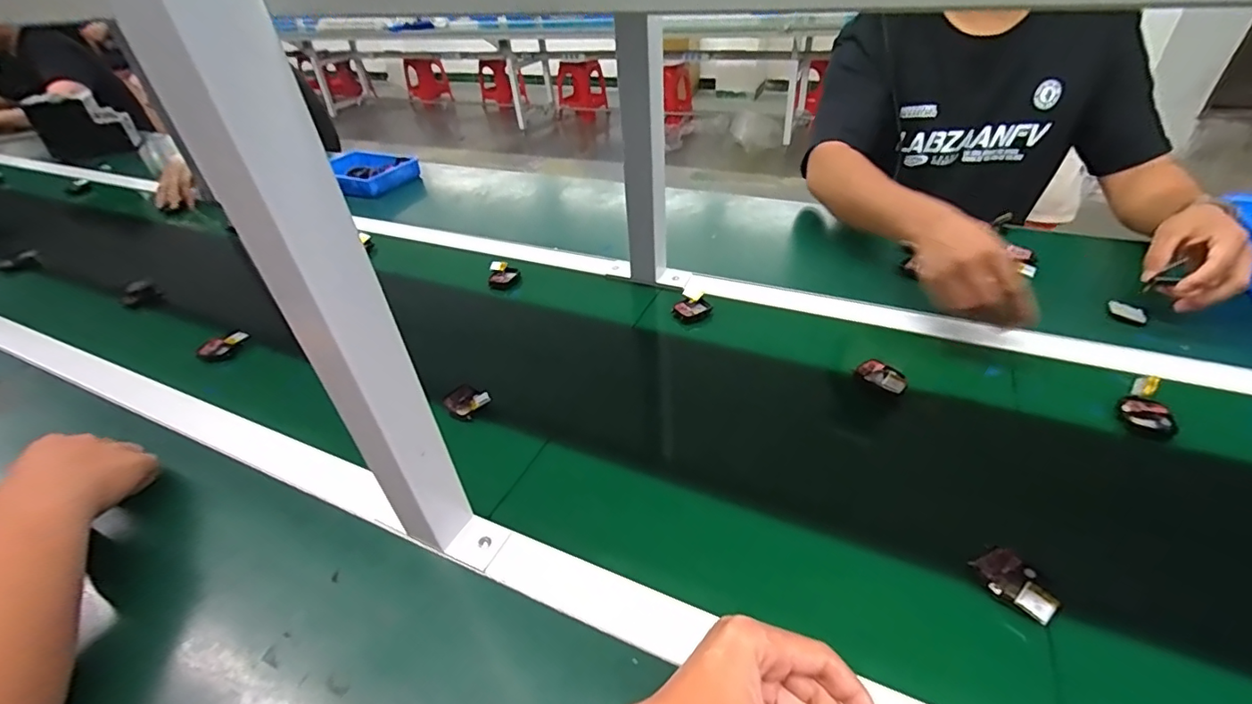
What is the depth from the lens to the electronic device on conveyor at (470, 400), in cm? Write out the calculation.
Opposite edges: (456, 417), (487, 390)
True size parallel to the image plane ≈ 4.4 cm
Apparent size = √((487 − 456)² + (417 − 390)²) = 41 px
Focal length ≈ 530 px
Depth = focal length × true size ÷ apparent size = 530 × 4.4 ÷ 41 = 56.9 cm
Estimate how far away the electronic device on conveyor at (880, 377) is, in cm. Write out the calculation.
Opposite edges: (859, 365), (907, 387)
True size parallel to the image plane ≈ 5.5 cm
Apparent size = √((907 − 859)² + (387 − 365)²) = 53 px
Depth = focal length × true size ÷ apparent size = 530 × 5.5 ÷ 53 = 55.0 cm
